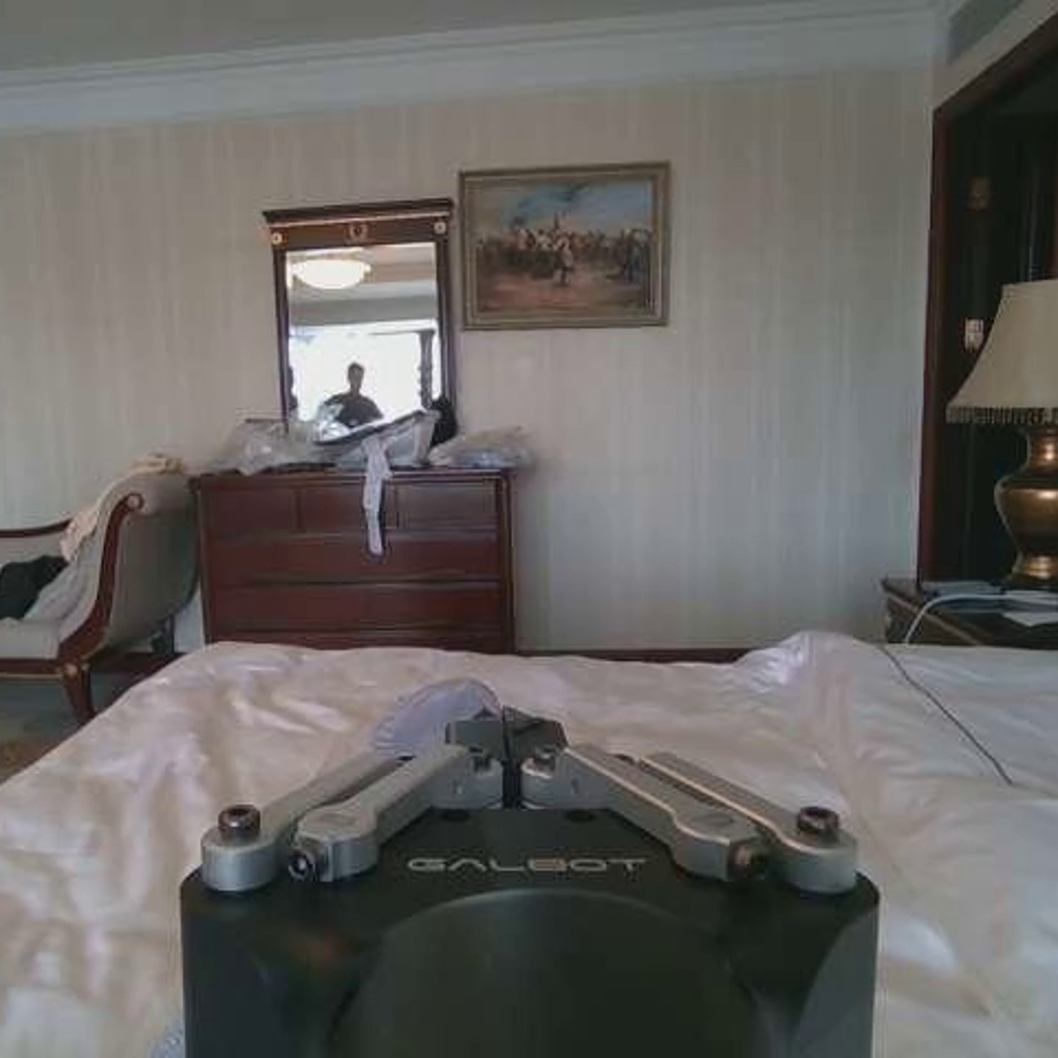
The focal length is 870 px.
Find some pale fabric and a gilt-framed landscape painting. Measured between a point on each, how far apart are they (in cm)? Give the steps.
Pale fabric: at (16, 935), depth ~ 76.0 cm
Gilt-framed landscape painting: at (560, 243), depth ~ 337.9 cm
Gap across the image ~ 170.4 cm
Depth gap = 337.9 - 76.0 = 261.9 cm
Distance = sqrt(gap across the image**2 + depth gap**2) = sqrt(170.4**2 + 261.9**2) = 312.5 cm
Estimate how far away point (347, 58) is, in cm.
338.0
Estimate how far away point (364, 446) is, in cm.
311.4
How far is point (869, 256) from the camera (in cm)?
326.9
